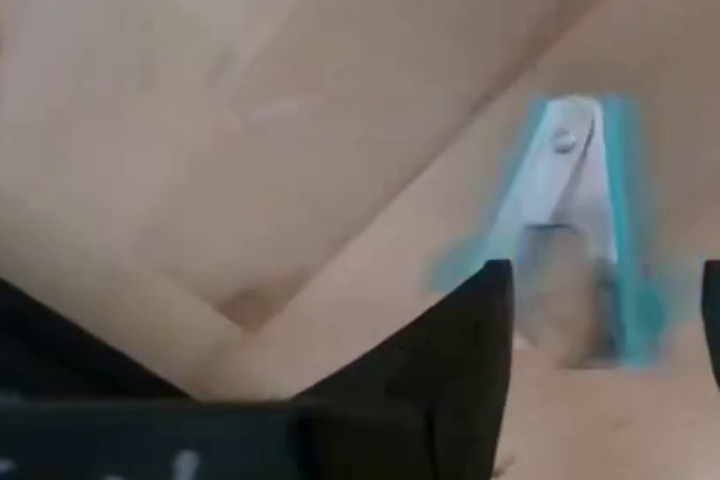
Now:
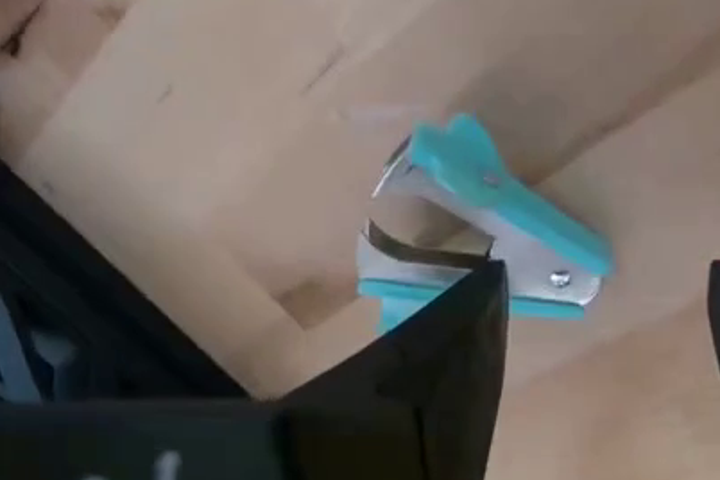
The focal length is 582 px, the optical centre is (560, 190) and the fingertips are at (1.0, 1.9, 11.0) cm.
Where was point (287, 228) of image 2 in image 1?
[213, 238]
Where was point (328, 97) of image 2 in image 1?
[227, 104]
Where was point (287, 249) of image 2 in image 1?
[217, 259]
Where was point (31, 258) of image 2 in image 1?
out of view
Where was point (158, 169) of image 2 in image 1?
[67, 200]
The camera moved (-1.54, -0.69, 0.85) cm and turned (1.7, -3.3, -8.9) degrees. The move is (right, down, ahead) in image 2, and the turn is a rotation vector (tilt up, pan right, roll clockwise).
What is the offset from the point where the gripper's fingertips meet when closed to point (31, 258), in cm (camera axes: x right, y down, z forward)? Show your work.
Match in image 1: out of view, so can't triangulate
Depth ~ 17.1 cm
Right of the camera ~ -15.8 cm
Down from the camera ~ 2.1 cm
Offset = (right, down, depth) - fingertips = (-15.8, 2.1, 17.1) - (1.0, 1.9, 11.0) = (-16.8, 0.2, 6.1) cm
Would closing now pinch that exact spot? no
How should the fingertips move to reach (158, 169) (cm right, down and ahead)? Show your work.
Match in image 1: (67, 200)
Lens distortion: small, but the point shifts too little to triangulate reliably
Depth ~ 16.6 cm
Right of the camera = (x - centre x) * depth / focal length = (158 - 560) * 16.6 / 582 = -11.5 cm
Down from the camera = (y - centre y) * depth / focal length = (169 - 190) * 16.6 / 582 = -0.6 cm
Offset = (right, down, depth) - fingertips = (-11.5, -0.6, 16.6) - (1.0, 1.9, 11.0) = (-12.5, -2.5, 5.6) cm
Would closing now pinch that exact spot? no
